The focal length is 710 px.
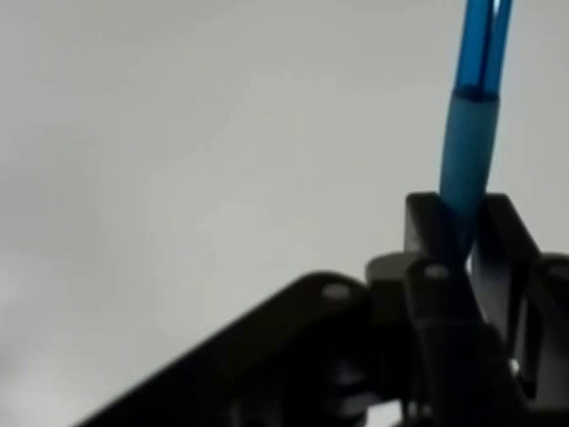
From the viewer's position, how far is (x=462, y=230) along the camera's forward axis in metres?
0.161

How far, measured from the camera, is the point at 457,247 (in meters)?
0.140

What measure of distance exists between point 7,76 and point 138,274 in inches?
6.02

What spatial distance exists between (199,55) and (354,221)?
0.505 ft

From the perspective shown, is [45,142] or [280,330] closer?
[280,330]

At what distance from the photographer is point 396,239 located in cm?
49.8

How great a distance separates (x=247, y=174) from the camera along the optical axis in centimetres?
48.0

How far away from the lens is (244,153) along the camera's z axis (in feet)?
1.563

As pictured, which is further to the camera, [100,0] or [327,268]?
[327,268]

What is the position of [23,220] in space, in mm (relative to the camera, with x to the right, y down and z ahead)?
(-169, 4, 479)

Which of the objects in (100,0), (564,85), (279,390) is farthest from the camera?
(564,85)

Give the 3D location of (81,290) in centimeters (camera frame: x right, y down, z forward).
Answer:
(-13.6, 5.1, 49.4)

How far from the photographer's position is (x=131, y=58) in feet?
1.490

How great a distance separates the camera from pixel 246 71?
0.462 meters

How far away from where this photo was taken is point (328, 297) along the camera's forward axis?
119 mm

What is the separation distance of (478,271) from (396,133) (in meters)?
0.332

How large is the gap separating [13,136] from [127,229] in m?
0.093

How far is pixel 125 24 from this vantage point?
1.471 ft

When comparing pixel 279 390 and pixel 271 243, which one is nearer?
pixel 279 390

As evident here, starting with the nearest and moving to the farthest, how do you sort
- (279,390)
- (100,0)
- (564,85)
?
1. (279,390)
2. (100,0)
3. (564,85)

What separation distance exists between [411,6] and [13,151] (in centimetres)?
27.4

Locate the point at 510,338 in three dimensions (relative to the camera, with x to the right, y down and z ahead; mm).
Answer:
(43, 24, 137)
